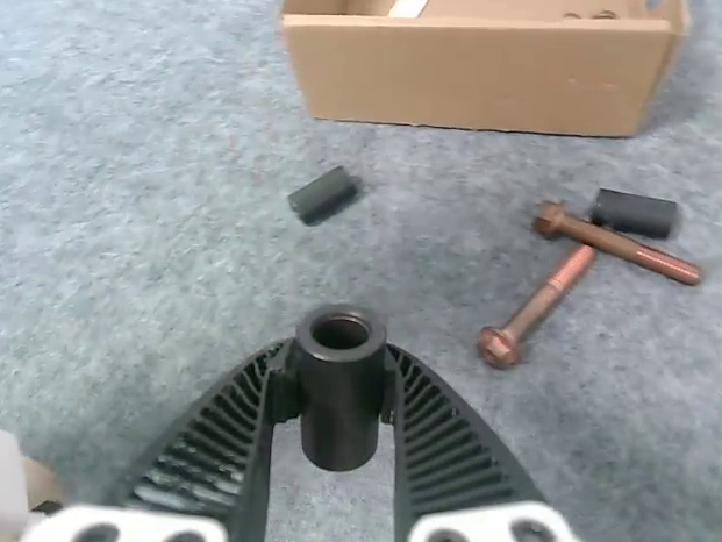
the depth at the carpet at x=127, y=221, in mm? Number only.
307
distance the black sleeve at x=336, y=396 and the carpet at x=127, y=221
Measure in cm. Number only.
24.0
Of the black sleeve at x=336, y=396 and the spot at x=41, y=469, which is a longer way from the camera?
spot at x=41, y=469
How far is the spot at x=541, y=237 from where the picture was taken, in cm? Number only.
26.0
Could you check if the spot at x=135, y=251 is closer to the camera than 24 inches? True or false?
true
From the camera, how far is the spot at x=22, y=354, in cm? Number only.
27.2
